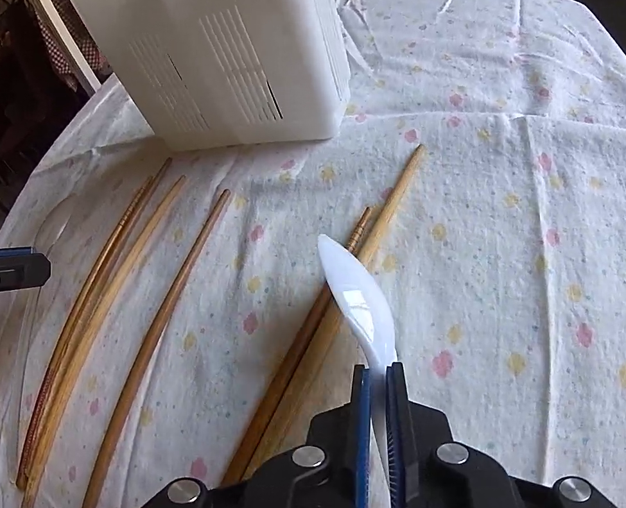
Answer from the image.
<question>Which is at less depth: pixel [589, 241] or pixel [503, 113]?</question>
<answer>pixel [589, 241]</answer>
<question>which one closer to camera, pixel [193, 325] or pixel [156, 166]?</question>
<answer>pixel [193, 325]</answer>
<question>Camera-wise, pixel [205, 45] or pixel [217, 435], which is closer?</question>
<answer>pixel [217, 435]</answer>
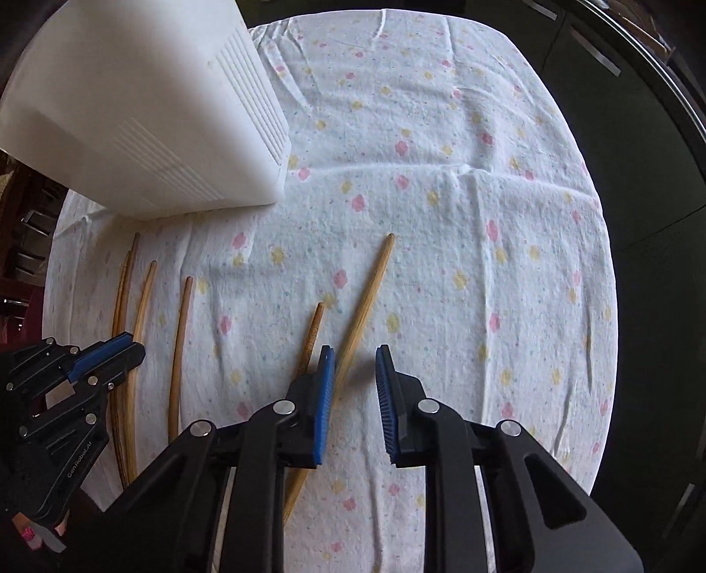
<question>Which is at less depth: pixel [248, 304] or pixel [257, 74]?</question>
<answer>pixel [257, 74]</answer>
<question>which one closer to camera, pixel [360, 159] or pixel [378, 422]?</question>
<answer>pixel [378, 422]</answer>
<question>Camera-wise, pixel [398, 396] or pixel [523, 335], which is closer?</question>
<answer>pixel [398, 396]</answer>
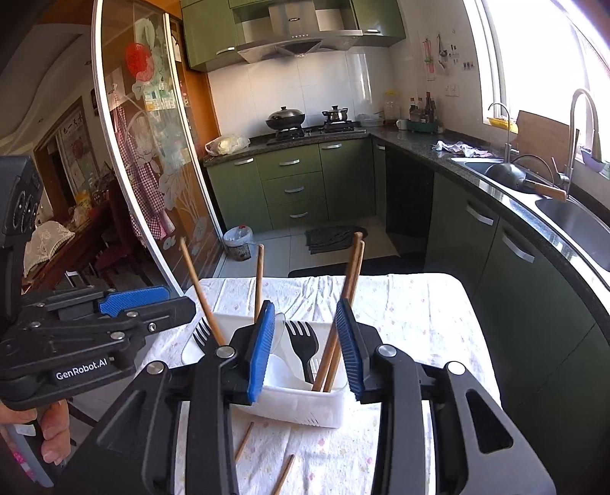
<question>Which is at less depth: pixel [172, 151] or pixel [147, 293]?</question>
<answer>pixel [147, 293]</answer>
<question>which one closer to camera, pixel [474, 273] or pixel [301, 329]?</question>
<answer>pixel [301, 329]</answer>
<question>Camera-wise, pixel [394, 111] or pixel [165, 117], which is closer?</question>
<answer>pixel [165, 117]</answer>
